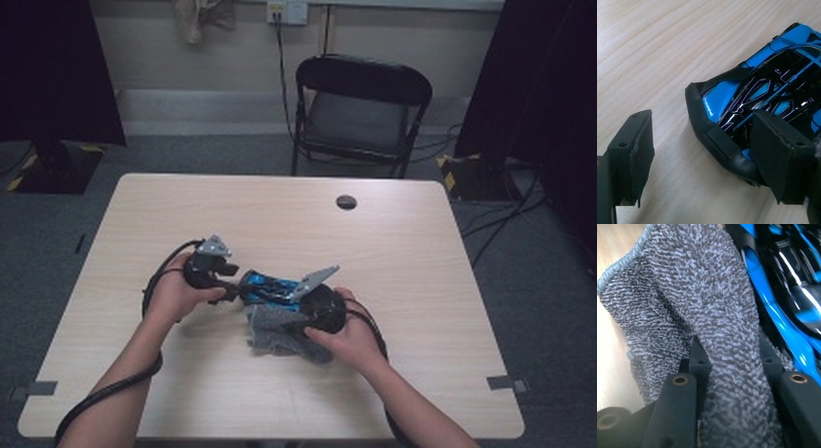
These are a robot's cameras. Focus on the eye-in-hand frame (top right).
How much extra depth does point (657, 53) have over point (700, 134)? 6.7 cm.
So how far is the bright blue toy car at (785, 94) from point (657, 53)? 10.0 cm.
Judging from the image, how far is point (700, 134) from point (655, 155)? 4.3 cm.
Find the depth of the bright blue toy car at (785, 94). 12.2 cm.
